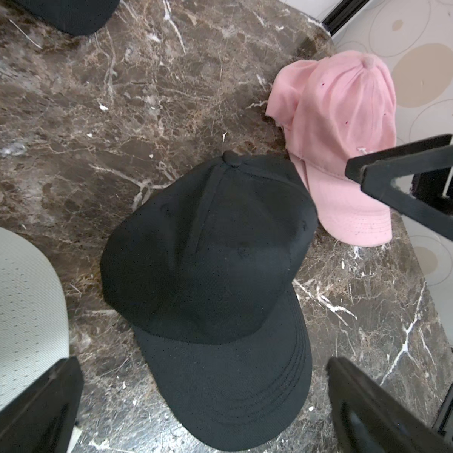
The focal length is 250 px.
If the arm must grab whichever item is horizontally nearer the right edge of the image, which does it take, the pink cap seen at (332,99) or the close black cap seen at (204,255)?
the pink cap
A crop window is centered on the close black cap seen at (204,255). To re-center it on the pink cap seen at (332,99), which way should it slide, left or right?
right
